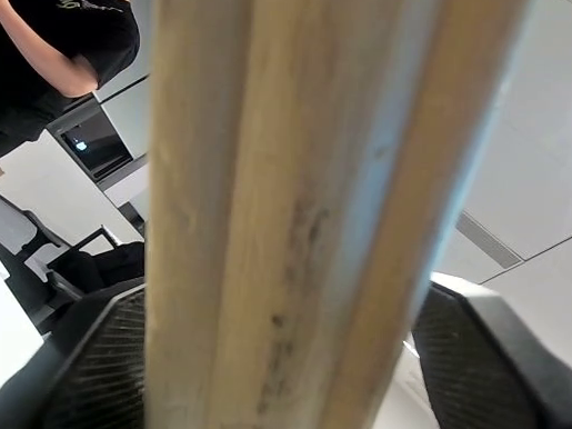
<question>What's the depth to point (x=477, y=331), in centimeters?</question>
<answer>about 5.9 centimeters</answer>
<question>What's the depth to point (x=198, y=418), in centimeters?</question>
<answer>about 5.9 centimeters</answer>
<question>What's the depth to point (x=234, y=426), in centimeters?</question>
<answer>about 5.9 centimeters</answer>
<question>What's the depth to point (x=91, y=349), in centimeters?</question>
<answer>about 5.7 centimeters</answer>
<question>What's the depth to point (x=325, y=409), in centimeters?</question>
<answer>about 5.9 centimeters</answer>
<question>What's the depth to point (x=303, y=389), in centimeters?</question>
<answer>about 5.7 centimeters</answer>
